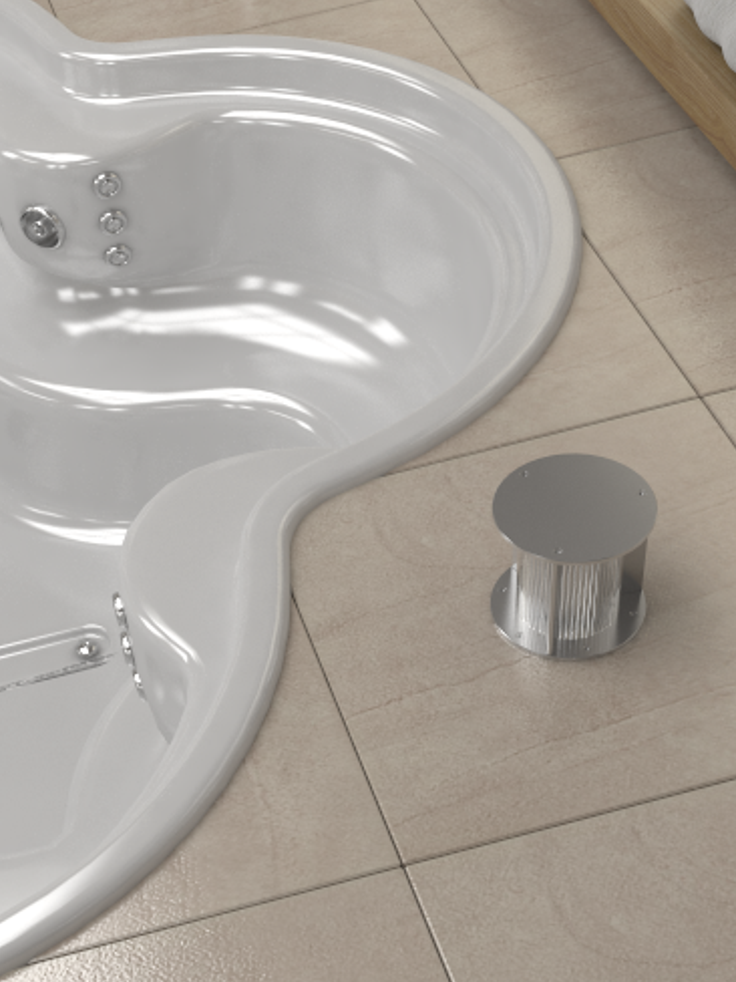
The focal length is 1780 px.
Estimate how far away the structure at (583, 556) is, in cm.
170.4
